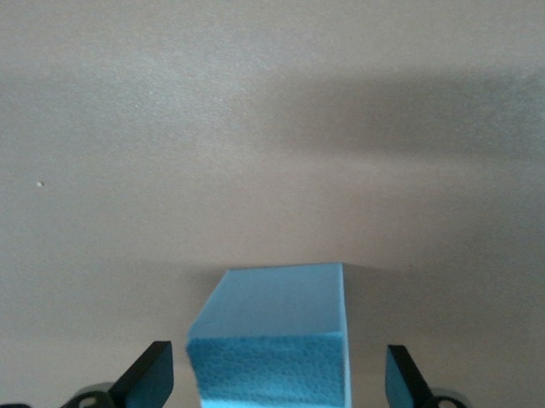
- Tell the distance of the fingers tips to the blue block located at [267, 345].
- 0.047 metres
